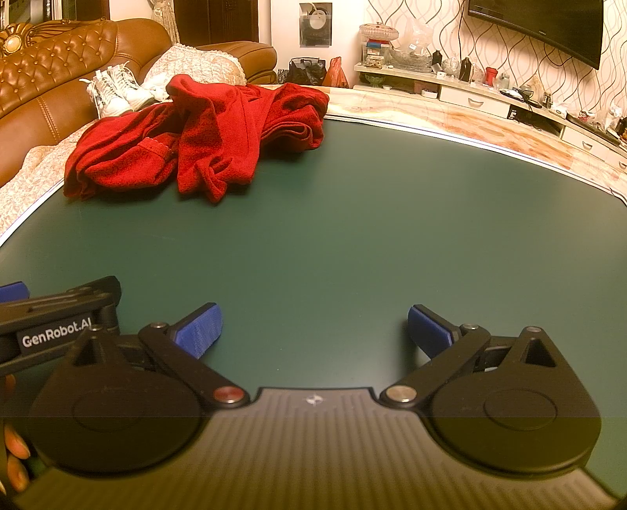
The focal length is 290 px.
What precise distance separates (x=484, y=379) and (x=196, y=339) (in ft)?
0.295

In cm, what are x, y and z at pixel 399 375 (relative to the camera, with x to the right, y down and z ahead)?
(3.4, 5.7, 11.0)

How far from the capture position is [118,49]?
103.1cm

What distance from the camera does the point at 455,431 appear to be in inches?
1.68

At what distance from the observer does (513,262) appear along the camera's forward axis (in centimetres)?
16.0

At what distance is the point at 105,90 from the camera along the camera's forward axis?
813mm

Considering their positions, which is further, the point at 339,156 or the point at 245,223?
the point at 339,156

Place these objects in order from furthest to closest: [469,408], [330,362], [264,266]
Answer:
[264,266]
[330,362]
[469,408]

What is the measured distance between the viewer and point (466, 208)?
201mm

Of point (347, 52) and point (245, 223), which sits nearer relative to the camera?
point (245, 223)

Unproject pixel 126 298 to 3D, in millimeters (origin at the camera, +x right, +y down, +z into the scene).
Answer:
(-107, 33, 135)

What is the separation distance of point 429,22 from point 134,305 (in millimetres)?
2219

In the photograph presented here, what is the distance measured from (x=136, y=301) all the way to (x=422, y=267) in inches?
6.29

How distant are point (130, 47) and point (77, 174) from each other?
5.147 ft

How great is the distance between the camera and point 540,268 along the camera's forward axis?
15.6cm

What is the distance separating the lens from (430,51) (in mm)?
1608

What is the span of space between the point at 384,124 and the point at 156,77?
1.210 metres

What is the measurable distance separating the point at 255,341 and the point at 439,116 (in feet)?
1.331

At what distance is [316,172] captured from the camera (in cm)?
22.8

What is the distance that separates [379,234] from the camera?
17.6 cm

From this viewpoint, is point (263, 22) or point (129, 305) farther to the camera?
point (263, 22)

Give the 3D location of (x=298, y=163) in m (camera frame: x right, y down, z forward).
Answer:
(-0.017, -0.064, 0.239)

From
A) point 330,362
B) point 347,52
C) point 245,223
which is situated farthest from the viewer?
point 347,52
